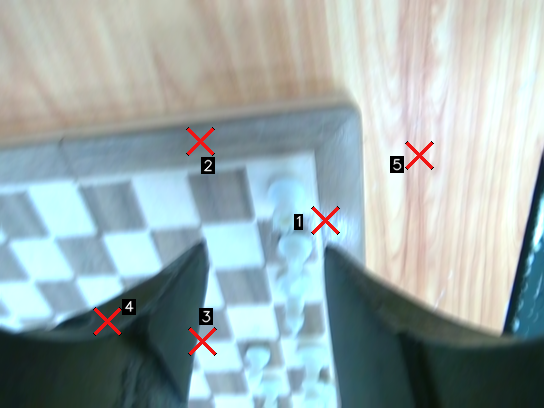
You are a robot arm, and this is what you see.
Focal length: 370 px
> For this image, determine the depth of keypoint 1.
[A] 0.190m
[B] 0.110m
A
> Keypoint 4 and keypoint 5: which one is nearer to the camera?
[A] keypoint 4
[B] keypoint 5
A
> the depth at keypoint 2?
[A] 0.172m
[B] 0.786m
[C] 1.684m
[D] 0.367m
A
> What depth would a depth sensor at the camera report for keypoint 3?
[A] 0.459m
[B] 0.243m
B
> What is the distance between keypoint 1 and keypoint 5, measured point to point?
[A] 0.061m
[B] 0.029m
A
